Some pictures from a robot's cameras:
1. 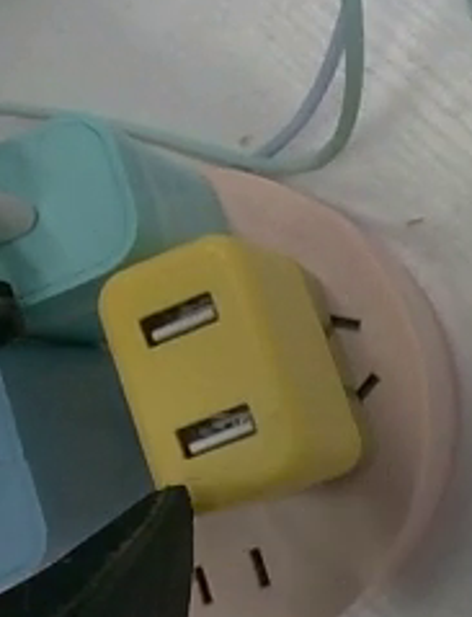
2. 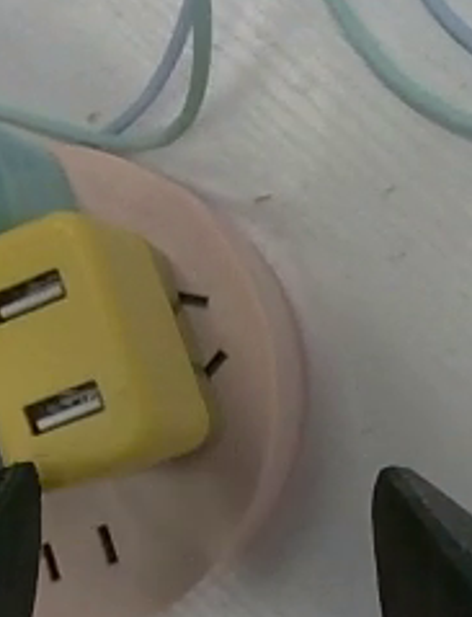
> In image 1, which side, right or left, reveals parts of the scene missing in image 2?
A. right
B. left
B
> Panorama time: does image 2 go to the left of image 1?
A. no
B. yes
A
